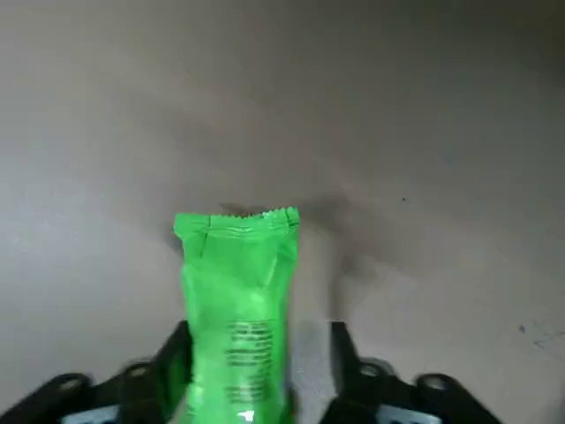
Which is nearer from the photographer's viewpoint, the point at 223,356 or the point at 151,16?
the point at 223,356

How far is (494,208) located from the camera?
0.503 feet

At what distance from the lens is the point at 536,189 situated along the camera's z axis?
0.493 ft

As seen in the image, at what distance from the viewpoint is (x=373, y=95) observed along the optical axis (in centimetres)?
15.5

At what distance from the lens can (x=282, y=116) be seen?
16.1 centimetres

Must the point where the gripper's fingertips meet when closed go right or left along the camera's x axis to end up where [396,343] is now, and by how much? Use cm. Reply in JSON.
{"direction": "right", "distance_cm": 6.3}

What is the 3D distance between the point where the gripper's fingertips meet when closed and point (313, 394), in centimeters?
4.7

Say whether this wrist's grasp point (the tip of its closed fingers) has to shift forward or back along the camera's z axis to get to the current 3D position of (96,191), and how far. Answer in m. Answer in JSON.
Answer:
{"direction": "forward", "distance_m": 0.021}

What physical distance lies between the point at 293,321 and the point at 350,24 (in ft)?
0.467

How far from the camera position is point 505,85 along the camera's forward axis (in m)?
0.148

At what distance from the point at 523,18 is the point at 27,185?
251 mm

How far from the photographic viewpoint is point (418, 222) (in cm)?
15.8

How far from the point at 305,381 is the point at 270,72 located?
0.499ft

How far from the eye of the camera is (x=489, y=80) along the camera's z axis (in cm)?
14.8

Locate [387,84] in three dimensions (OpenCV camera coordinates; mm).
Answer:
(47, -58, 154)

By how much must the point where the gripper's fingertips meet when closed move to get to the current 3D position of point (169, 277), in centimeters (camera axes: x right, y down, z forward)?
(-5.0, -2.1, 2.0)

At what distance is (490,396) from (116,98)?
233 millimetres

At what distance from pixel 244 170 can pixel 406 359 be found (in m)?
0.120

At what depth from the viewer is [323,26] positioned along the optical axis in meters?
0.155

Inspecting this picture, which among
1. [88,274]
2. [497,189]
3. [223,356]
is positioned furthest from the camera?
[88,274]

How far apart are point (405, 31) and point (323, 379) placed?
169mm

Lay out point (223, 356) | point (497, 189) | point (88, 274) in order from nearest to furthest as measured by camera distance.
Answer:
point (223, 356) < point (497, 189) < point (88, 274)

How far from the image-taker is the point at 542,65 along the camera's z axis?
14.5cm

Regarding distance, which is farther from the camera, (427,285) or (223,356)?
(427,285)

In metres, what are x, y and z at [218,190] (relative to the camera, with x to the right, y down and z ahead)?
(-0.032, -0.011, 0.168)

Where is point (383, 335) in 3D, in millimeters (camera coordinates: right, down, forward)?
(48, 59, 165)
